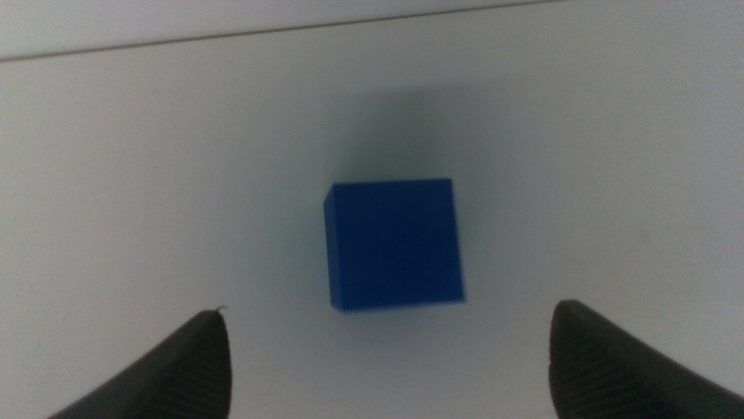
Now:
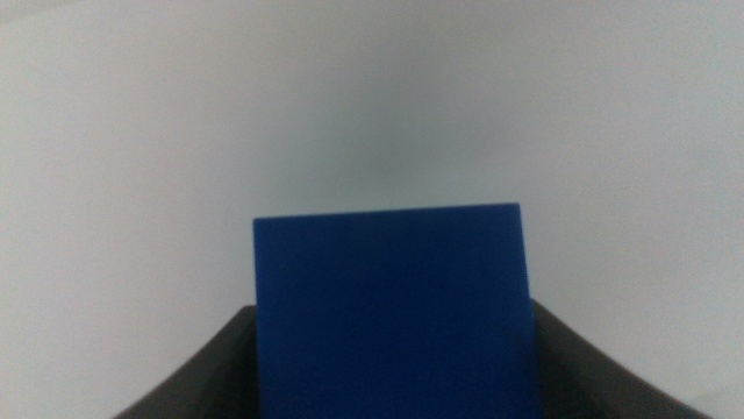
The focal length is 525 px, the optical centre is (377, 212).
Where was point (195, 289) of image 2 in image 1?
[242, 276]
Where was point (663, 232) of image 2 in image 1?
[633, 289]
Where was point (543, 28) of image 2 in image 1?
[557, 108]
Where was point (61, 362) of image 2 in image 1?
[120, 321]
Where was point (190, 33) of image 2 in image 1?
[272, 67]
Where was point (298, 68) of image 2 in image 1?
[354, 108]
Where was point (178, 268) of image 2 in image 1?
[231, 256]
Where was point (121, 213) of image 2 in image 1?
[192, 204]
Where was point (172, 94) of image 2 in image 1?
[249, 114]
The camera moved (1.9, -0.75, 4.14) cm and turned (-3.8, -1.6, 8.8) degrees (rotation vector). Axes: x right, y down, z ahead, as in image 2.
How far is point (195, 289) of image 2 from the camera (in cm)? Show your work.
In image 1: (242, 276)
Lens distortion: small
With the camera's turn undone = (242, 276) rotated by (3.8, 1.6, -8.8) degrees = (267, 259)
Parallax in x = 267 - 195 = 72 px
Pixels from centre = 267 - 377 = -110 px
Depth = (focal length · move right - pixels from centre · move ahead) / parallax = (525 · 1.9 - (-110) · 4.14) / 72 = (997.5 - (-455.4)) / 72 = 1452.9 / 72 = 20.2 cm
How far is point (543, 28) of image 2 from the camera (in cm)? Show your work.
In image 1: (557, 108)
Lens distortion: small
With the camera's turn undone = (557, 108) rotated by (3.8, 1.6, -8.8) degrees = (555, 42)
Parallax in y = 42 - 28 = 14 px
Pixels from centre = 42 - 212 = -170 px
Depth = (focal length · move down - pixels from centre · move ahead) / parallax = (525 · (-0.75) - (-170) · 4.14) / 14 = (-393.75 - (-703.8)) / 14 = 310.05 / 14 = 22.1 cm
